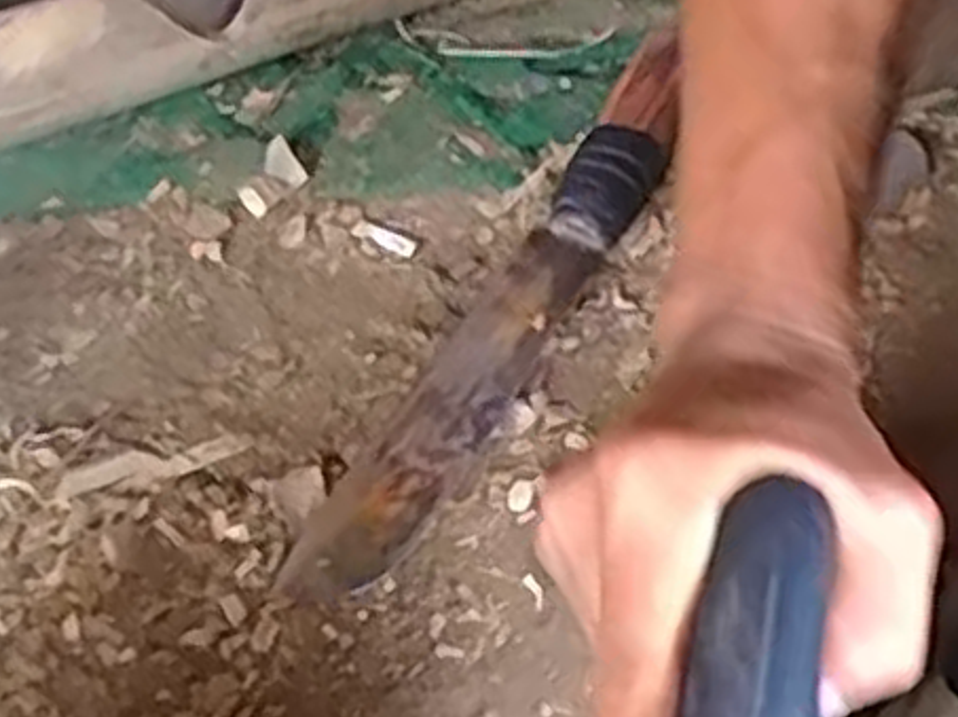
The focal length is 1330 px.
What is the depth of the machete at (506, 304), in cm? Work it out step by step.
Opposite edges: (676, 39), (286, 596)
True size: about 29.3 cm
Apparent size = sqrt((676 - 286)^2 + (596 - 39)^2) = 680 px
Depth = focal length * true size / apparent size = 1330 * 29.3 / 680 = 57.3 cm
